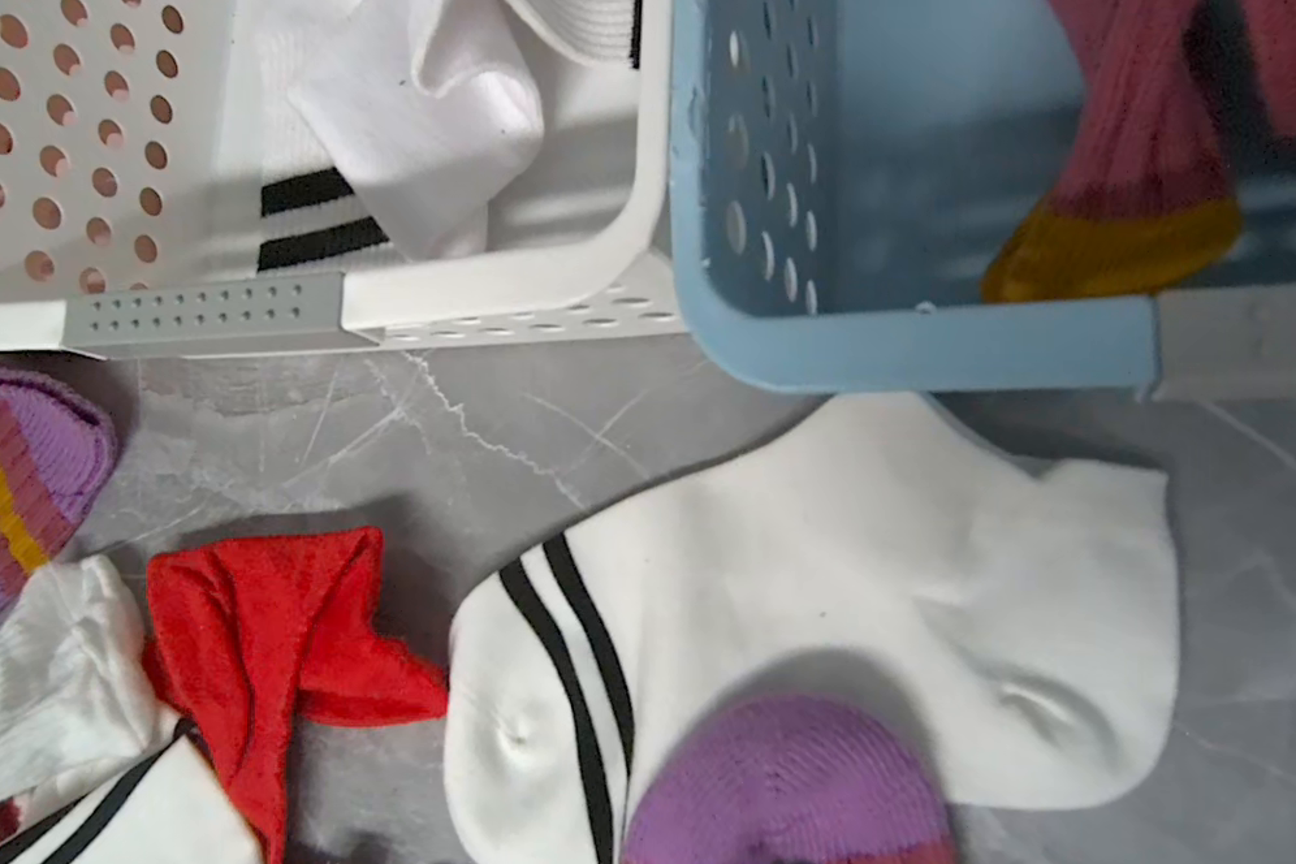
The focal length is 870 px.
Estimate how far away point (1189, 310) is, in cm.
11.0
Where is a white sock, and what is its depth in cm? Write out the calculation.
Position in the image: (871, 567)
Edges: (450, 697), (1174, 563)
Apparent size = √((1174 − 450)² + (697 − 563)²) = 736 px
Physical size ≈ 16.6 cm
Depth = focal length × physical size / apparent size = 870 × 16.6 / 736 = 19.6 cm
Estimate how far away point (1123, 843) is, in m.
0.174
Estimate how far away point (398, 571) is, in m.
0.254
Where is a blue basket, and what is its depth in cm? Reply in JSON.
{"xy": [880, 85], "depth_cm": 21.3}
